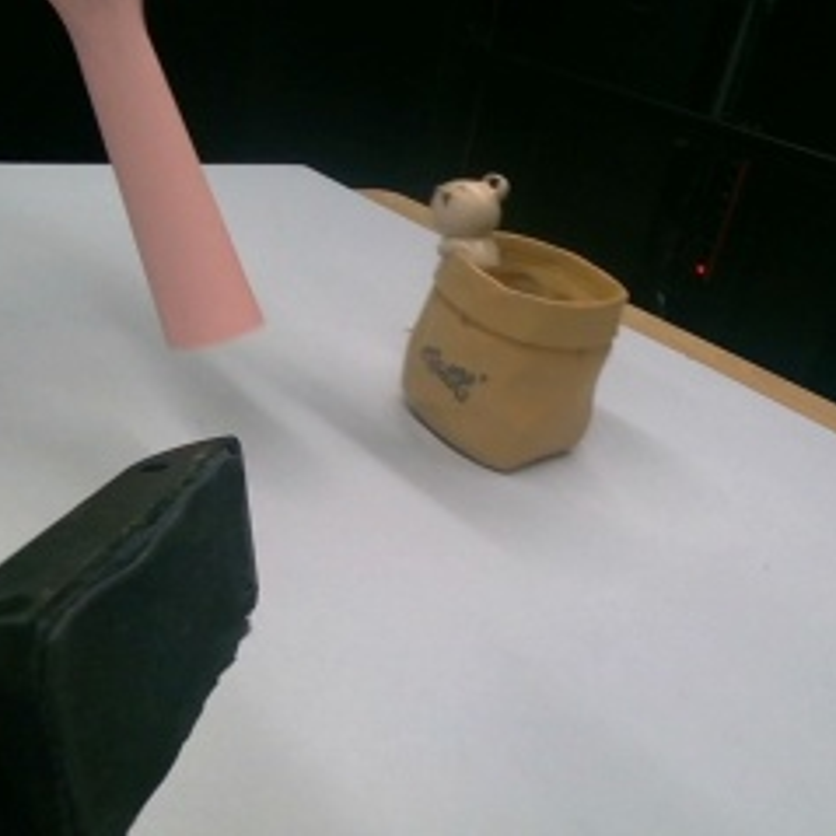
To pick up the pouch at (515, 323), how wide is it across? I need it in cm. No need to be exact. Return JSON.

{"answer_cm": 8}

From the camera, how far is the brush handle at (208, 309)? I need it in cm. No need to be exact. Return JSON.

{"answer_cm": 24}

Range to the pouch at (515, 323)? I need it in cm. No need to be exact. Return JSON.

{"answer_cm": 28}

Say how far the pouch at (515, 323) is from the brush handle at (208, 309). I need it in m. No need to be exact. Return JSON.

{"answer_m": 0.10}

